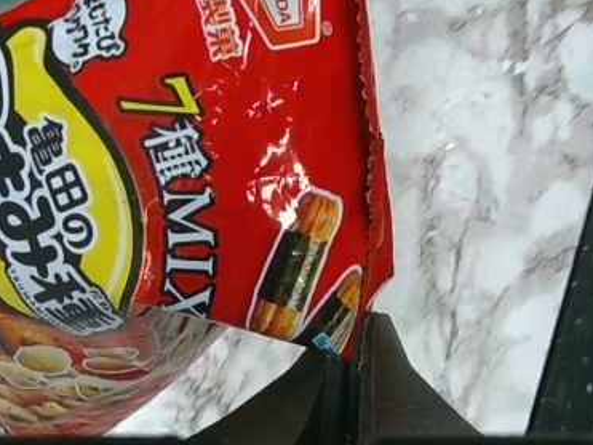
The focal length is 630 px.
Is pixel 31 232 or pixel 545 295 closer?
pixel 31 232

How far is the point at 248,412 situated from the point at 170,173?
38 mm

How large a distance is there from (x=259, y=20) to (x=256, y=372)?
290 mm

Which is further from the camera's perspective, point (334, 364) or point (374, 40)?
point (374, 40)

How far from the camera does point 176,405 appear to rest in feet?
1.171

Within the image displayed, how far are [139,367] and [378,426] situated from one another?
56mm

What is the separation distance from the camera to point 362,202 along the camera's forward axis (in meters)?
0.105

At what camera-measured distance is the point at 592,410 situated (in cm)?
38.6

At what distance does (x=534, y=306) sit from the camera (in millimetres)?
385

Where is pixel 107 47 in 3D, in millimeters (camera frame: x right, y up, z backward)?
(-28, 26, -100)

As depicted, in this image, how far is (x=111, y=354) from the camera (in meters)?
0.115

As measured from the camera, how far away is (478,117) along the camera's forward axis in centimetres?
38.8

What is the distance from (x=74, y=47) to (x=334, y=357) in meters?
0.064

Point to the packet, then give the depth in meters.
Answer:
(143,160), 0.101 meters

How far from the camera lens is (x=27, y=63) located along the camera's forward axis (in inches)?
4.00

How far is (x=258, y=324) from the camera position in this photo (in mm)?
104

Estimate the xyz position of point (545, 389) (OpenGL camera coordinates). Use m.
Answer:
(0.161, -0.108, -0.383)
